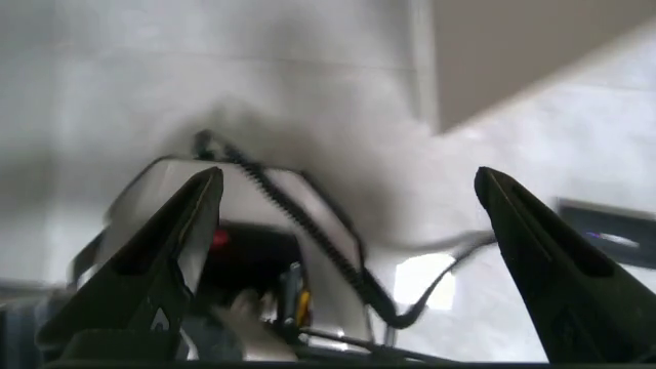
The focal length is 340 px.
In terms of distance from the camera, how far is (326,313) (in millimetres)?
500

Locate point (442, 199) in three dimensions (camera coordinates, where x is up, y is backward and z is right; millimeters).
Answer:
(-32, -713, 249)

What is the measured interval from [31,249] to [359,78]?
2.932 ft

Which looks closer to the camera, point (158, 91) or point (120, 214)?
point (120, 214)

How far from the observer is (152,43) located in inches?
31.66

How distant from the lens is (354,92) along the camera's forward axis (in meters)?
0.736

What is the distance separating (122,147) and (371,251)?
0.657 metres

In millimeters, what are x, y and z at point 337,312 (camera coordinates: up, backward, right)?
(-191, -499, 18)

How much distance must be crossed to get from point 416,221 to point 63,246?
893 millimetres

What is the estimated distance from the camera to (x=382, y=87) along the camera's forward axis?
0.726m

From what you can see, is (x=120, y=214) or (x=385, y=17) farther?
(x=385, y=17)

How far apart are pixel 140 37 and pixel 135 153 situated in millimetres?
283

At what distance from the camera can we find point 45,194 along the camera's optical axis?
832 mm

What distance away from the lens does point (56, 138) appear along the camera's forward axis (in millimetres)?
833

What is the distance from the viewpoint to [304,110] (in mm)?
753

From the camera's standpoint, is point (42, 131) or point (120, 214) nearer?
point (120, 214)

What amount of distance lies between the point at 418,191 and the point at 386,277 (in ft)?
0.666

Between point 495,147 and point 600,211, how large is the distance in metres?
0.240

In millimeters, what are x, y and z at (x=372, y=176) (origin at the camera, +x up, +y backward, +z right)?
(17, -735, 102)

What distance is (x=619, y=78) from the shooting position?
652mm

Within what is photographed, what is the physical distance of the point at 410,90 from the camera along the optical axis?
717 mm
